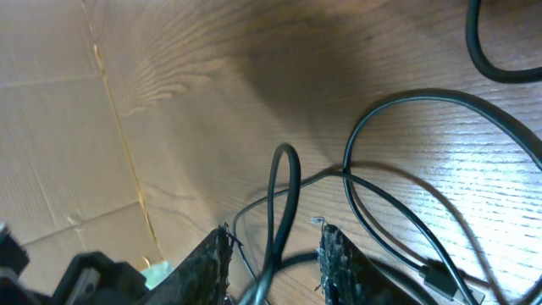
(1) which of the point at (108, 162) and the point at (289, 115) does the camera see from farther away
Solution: The point at (108, 162).
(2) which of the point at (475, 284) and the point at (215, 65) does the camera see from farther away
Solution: The point at (215, 65).
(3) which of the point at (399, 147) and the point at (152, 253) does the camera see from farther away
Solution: The point at (152, 253).
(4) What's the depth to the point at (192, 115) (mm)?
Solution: 408 millimeters.
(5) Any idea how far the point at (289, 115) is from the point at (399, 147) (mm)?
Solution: 102 millimeters.
